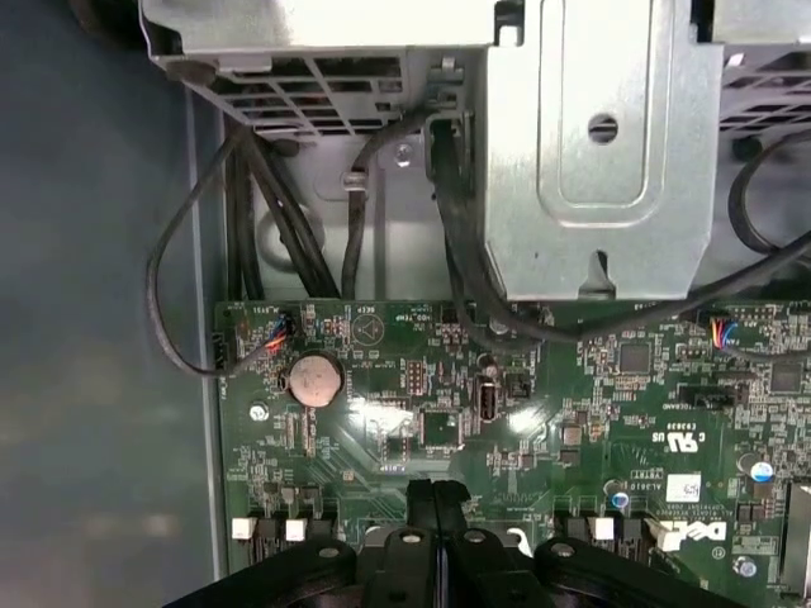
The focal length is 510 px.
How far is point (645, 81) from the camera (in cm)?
10.3
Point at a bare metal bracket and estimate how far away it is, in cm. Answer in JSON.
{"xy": [596, 152], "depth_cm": 10.5}
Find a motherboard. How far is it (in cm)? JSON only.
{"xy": [532, 419], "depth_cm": 19.7}
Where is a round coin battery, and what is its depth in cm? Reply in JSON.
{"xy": [314, 378], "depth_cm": 19.1}
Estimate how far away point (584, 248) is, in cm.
10.7
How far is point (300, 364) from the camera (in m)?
0.191
